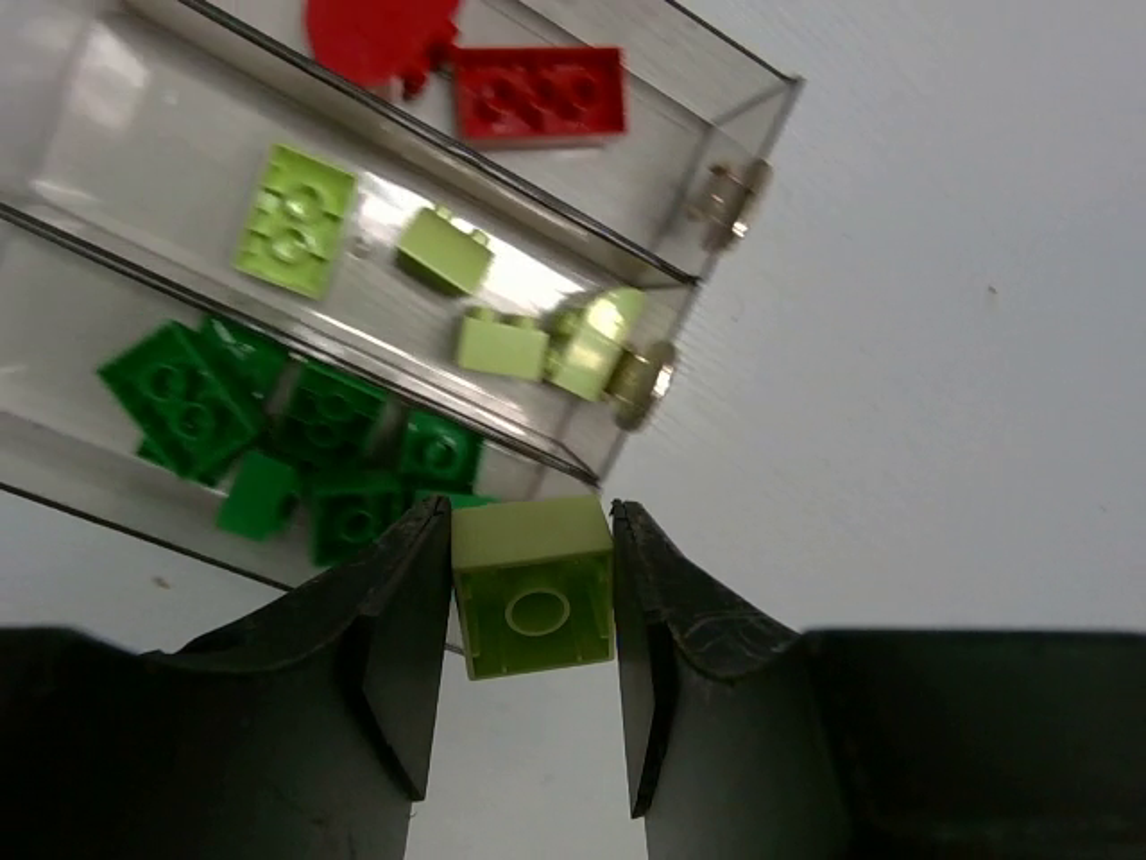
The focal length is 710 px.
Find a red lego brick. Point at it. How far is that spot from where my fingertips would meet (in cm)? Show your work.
Where the fingertips would meet: at (534, 516), depth ≈ 14.9 cm
Red lego brick: at (523, 97), depth ≈ 26.3 cm
Forward = object depth - fingertip depth = 26.3 - 14.9 = 11.4 cm
Right of the fingertips ≈ -0.8 cm
Down from the fingertips ≈ -14.4 cm
Straight-line distance = √(forward² + right² + down²) = √(11.4² + (-0.8)² + (-14.4)²) = 18.4 cm
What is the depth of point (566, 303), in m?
0.303
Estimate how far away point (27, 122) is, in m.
0.245
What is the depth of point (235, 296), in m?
0.271
